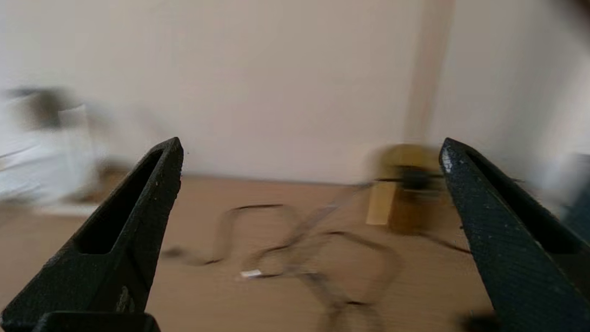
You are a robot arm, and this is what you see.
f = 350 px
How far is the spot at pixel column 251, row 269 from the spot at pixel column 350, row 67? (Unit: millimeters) 348 mm
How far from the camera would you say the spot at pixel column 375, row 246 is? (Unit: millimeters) 572 mm
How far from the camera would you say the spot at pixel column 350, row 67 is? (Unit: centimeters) 54.2 cm
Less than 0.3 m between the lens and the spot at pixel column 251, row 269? no
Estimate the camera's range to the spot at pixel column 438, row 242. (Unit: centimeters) 57.5 cm
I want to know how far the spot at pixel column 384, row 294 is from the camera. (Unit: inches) 20.0 in
